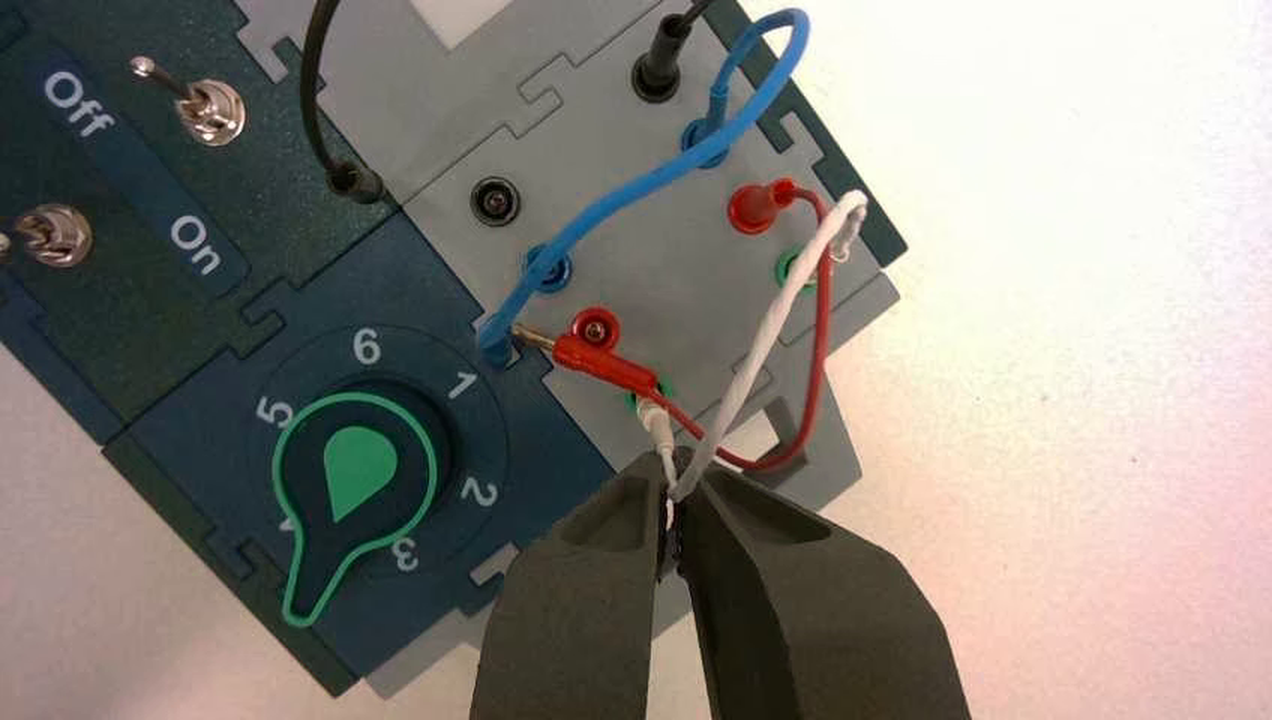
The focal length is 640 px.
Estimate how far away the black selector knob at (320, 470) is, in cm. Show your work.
Physical size ≈ 3.9 cm
Edge pixels: (284, 431), (388, 543)
Size in the image = √((388 - 284)² + (543 - 431)²) = 153 px
Distance from the camera = focal length · physical size / size in the image = 640 · 3.9 / 153 = 16.3 cm
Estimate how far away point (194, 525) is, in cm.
18.3
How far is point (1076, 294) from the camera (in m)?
0.284
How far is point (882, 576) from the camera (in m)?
0.078
